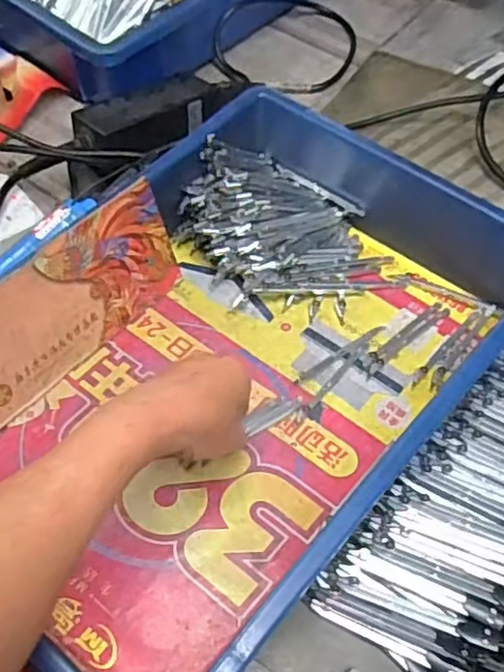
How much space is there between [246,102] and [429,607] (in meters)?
0.407

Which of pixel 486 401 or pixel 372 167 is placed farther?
pixel 372 167

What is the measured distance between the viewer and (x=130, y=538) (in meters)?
0.388

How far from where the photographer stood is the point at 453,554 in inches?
14.65

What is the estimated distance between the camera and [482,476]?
1.374 feet

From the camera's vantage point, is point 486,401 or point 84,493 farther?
point 486,401

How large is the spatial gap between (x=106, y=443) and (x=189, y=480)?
12.8cm

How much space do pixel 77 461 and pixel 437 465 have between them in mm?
250

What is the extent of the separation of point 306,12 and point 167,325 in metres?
0.429

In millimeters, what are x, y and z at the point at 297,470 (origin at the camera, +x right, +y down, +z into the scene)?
(31, 94, 428)

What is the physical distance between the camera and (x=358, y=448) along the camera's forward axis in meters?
0.438

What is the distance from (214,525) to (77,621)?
10.4 cm

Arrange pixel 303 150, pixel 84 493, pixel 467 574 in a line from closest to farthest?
pixel 84 493 < pixel 467 574 < pixel 303 150

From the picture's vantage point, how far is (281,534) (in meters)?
0.395

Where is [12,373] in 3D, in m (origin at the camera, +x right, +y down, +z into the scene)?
(-0.166, 0.028, 0.429)

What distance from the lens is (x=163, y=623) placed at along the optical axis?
14.07 inches

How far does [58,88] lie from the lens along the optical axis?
0.654 meters

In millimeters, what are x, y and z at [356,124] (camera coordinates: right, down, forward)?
(98, -194, 660)

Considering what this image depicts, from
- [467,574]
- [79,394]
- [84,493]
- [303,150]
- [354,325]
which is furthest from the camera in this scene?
[303,150]

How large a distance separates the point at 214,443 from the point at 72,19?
45.6 cm

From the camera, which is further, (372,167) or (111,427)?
(372,167)

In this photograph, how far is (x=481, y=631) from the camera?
1.134 feet

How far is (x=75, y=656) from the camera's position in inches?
13.31
